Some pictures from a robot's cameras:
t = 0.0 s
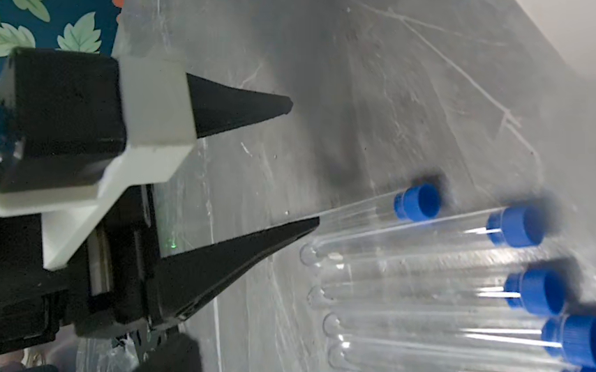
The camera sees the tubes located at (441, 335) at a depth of 0.222 meters.
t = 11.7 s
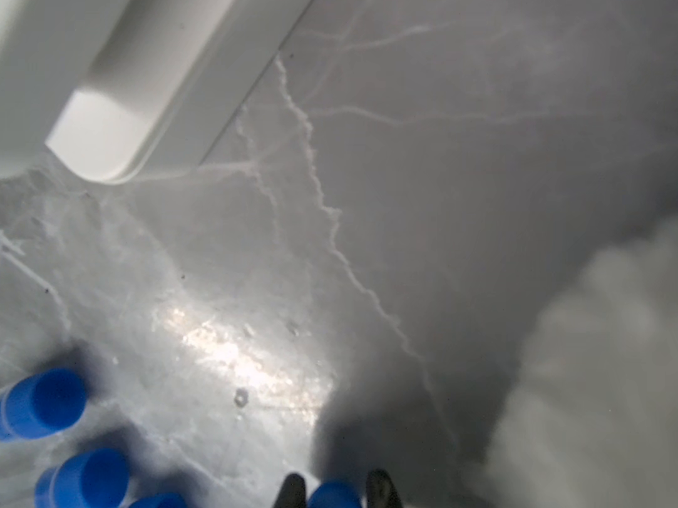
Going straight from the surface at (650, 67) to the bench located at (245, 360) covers 0.097 meters.
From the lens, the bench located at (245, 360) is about 0.101 meters away.
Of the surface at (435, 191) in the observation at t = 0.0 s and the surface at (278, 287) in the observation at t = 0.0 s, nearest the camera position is the surface at (435, 191) in the observation at t = 0.0 s.
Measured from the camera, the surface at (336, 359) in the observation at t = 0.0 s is 0.286 meters away.
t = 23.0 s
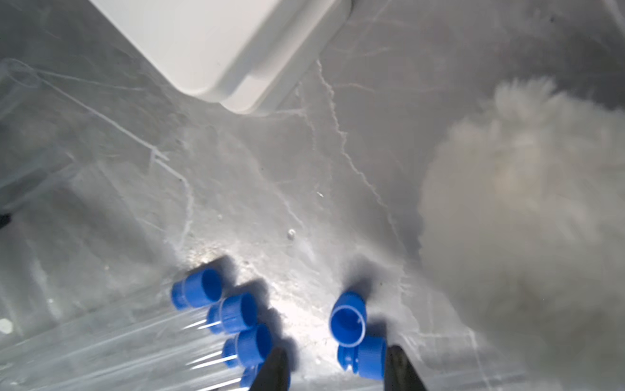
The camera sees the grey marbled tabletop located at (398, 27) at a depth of 0.130 meters.
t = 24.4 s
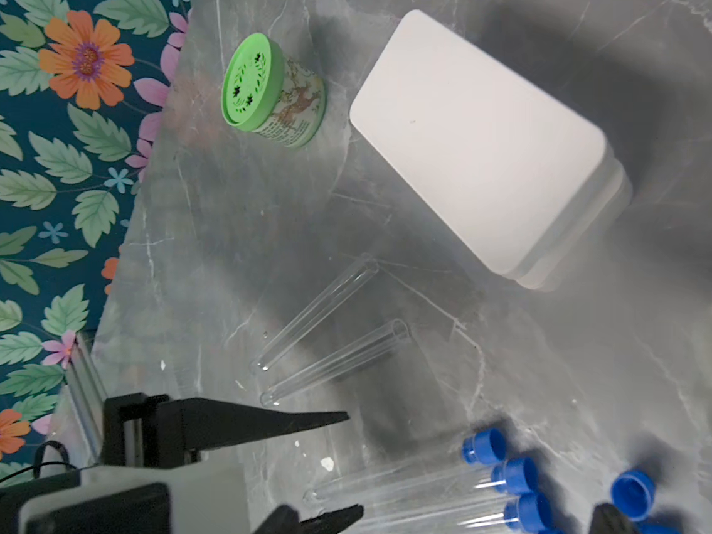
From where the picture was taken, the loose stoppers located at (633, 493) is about 0.151 meters away.
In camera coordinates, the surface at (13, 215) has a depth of 0.631 meters.
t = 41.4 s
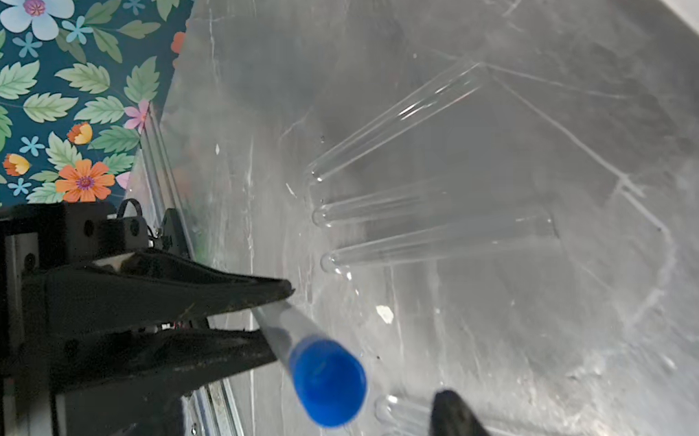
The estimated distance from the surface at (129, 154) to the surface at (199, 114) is 0.297 meters.
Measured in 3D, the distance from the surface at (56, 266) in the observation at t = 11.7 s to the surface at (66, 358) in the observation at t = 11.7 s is 0.024 meters.
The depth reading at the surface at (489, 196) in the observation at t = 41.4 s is 0.221 meters.
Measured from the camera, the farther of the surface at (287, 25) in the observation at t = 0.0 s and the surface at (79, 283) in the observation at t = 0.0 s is the surface at (287, 25) in the observation at t = 0.0 s.
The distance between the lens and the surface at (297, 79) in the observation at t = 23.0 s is 0.139 meters.
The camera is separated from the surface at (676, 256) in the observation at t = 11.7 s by 0.079 meters.
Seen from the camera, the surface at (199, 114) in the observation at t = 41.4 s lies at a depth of 0.502 meters.
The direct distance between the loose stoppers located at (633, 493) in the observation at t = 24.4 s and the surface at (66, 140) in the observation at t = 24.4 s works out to 0.711 meters.
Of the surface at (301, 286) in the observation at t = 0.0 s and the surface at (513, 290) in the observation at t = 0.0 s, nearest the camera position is the surface at (513, 290) in the observation at t = 0.0 s.
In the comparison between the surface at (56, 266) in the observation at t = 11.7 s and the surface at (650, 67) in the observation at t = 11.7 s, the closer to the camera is the surface at (650, 67) in the observation at t = 11.7 s.
